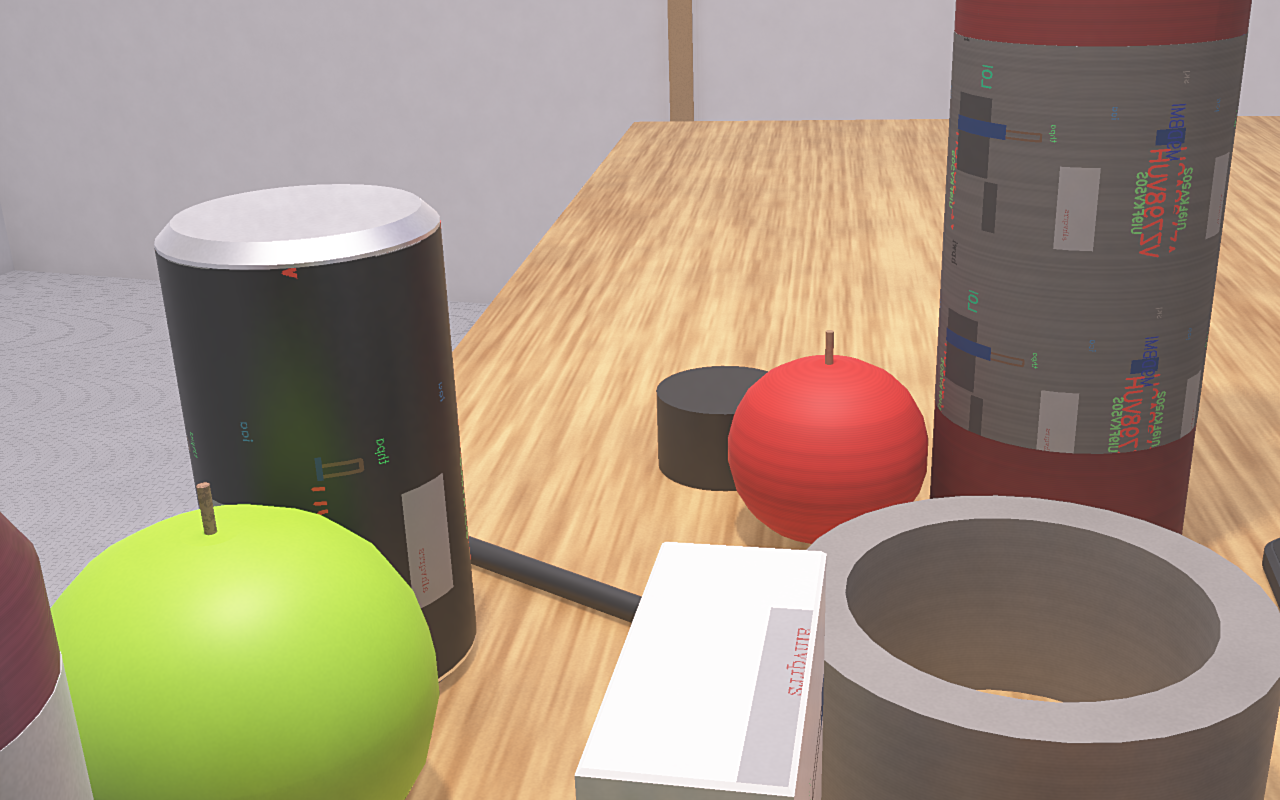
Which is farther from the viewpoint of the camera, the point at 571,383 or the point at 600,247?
the point at 600,247

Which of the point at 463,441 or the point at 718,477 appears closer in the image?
the point at 718,477

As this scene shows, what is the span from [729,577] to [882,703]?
0.159 feet

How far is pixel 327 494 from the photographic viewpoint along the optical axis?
30.6 cm

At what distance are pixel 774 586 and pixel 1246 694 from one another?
3.82 inches

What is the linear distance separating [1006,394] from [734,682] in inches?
8.00

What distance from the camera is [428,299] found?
0.31 m

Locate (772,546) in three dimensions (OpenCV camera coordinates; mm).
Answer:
(41, 45, 409)

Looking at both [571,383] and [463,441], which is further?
[571,383]

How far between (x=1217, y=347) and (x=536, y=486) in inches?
11.96

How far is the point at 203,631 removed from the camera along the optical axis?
0.24 meters

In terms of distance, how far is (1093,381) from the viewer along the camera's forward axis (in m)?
0.36

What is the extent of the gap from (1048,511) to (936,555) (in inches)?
1.14

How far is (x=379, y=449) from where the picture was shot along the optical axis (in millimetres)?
307

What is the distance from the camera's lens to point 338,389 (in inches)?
11.73

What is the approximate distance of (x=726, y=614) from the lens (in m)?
0.21

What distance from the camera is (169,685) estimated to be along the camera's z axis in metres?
0.24

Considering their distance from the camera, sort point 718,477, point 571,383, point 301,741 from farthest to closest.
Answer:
point 571,383, point 718,477, point 301,741

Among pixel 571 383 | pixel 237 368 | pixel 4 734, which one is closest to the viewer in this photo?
pixel 4 734

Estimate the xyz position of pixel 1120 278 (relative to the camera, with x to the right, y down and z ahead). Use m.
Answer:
(0.126, -0.032, 0.350)

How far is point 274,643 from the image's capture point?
0.24 metres

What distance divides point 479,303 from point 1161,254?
273.0cm

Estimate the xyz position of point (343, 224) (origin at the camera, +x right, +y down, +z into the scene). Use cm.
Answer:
(-6.7, -4.0, 30.0)
